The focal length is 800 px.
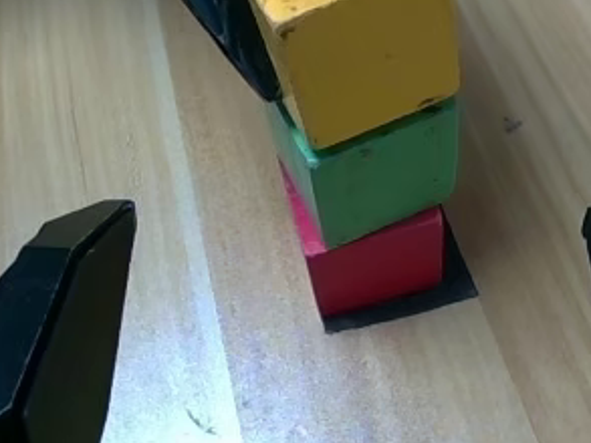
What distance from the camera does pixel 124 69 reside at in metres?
0.33

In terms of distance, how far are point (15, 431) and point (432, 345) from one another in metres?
0.18

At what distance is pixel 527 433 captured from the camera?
0.23 m

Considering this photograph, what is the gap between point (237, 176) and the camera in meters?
0.29

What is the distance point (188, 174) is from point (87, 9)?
0.11 metres

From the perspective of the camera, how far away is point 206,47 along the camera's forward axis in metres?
0.33

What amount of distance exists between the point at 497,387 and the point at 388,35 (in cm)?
11.5

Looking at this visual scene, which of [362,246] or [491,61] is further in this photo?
[491,61]

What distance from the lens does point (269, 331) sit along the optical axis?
255 mm

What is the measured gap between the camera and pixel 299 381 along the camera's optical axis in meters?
0.24

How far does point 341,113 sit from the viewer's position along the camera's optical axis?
18.4 centimetres

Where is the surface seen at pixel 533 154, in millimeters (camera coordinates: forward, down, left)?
(275, -24, -83)

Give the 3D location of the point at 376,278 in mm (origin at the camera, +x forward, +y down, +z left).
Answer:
(239, 17, -24)

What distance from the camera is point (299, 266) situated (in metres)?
0.27

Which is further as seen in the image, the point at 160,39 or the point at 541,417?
the point at 160,39

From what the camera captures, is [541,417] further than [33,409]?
Yes

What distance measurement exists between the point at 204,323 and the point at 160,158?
0.236ft

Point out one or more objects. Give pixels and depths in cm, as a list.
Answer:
- yellow block (339,13): 16.7 cm
